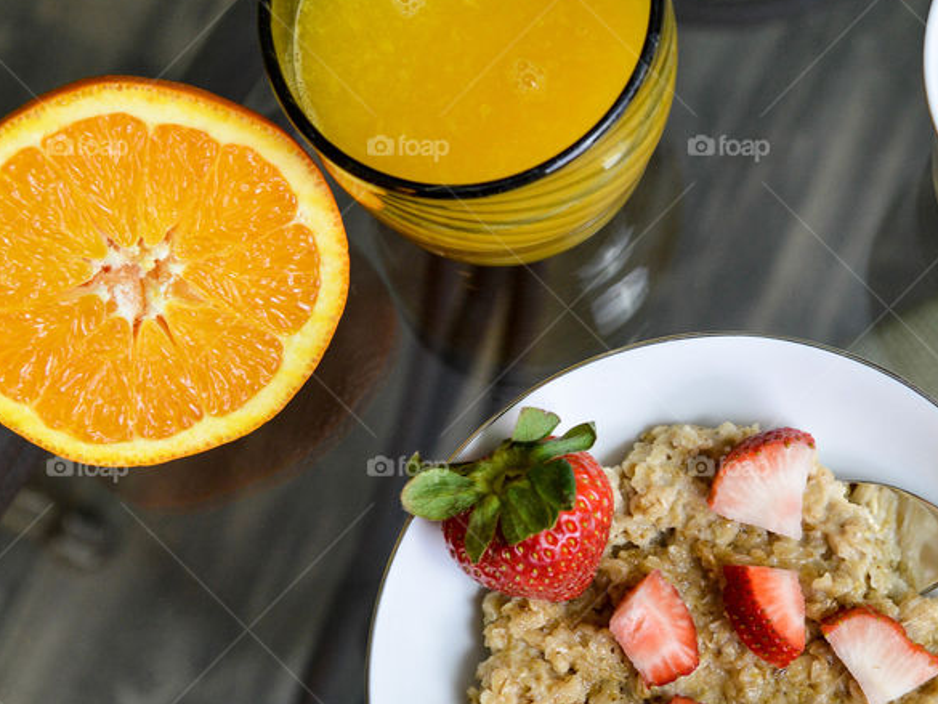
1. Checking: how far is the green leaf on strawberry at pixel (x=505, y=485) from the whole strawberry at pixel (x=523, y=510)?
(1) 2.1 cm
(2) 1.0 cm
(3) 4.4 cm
2
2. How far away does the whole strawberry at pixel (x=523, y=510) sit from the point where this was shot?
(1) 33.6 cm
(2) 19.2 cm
1
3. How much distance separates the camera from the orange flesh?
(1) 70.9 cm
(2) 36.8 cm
2
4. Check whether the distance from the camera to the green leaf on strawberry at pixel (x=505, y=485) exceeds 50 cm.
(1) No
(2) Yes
1
